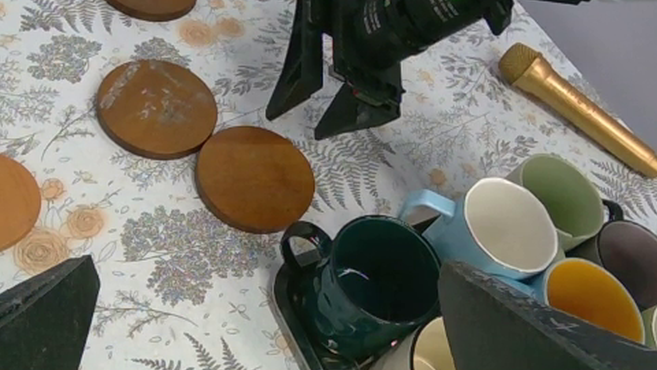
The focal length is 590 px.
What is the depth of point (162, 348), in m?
0.434
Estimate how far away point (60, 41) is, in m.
0.555
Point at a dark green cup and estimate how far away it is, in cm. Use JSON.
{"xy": [383, 276], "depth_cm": 48.6}
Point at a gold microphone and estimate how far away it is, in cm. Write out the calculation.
Location: (581, 113)
Edge pixels: (505, 52), (652, 177)
Size in the image = √((652 - 505)² + (177 - 52)²) = 193 px
True size ≈ 23.6 cm
Distance = focal length × true size / size in the image = 590 × 23.6 / 193 = 72.1 cm
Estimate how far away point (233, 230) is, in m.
0.505
